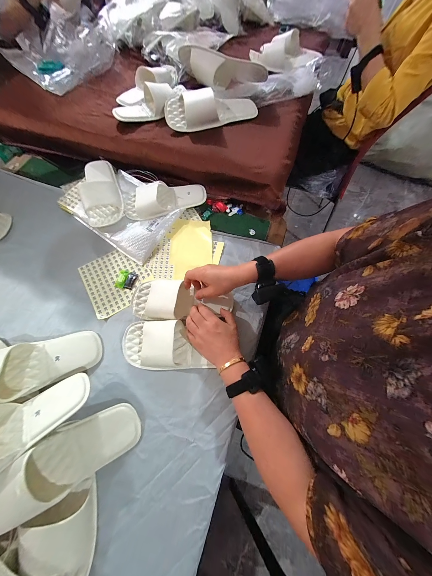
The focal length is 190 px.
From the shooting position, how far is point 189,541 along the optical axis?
0.32m

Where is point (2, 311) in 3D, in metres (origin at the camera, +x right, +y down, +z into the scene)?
(-0.522, 0.059, 0.466)

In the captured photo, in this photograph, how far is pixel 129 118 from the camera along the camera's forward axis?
548 mm

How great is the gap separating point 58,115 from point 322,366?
0.95 meters

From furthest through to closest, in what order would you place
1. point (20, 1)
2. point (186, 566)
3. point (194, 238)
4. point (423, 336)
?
point (20, 1), point (194, 238), point (186, 566), point (423, 336)

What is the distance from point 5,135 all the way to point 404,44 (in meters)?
1.25

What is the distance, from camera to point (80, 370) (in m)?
0.40

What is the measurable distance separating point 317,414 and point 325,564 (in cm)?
13.7

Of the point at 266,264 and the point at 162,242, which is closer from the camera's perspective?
the point at 266,264

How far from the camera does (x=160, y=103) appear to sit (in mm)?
564

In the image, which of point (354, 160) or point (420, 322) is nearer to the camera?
point (420, 322)

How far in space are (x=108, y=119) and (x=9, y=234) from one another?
0.45m

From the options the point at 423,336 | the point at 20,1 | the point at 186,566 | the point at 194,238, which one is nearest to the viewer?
the point at 423,336

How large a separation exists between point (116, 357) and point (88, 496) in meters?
0.22

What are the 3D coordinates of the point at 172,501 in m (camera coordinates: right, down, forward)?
(-0.077, 0.379, 0.339)

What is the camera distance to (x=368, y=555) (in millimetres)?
178

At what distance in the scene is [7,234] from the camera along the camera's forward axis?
0.55 meters

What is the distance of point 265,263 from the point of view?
1.274 feet

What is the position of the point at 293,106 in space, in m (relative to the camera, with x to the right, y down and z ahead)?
(0.243, -0.568, 0.598)

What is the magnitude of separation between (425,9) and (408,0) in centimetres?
9.8

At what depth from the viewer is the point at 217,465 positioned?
356 millimetres

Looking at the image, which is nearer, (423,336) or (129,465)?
(423,336)

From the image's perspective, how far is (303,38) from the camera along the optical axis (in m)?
0.74
